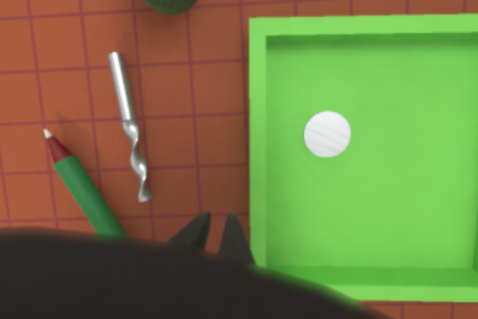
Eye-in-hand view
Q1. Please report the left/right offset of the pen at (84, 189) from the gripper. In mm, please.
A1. 63 mm to the left.

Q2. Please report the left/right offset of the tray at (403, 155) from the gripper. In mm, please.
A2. 80 mm to the right.

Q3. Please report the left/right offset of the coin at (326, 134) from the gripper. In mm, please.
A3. 45 mm to the right.

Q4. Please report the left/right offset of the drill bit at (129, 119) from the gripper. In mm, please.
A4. 42 mm to the left.

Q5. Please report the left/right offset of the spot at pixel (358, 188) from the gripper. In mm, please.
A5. 60 mm to the right.

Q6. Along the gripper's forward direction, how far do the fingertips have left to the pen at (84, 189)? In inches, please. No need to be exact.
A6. Approx. 1 in.

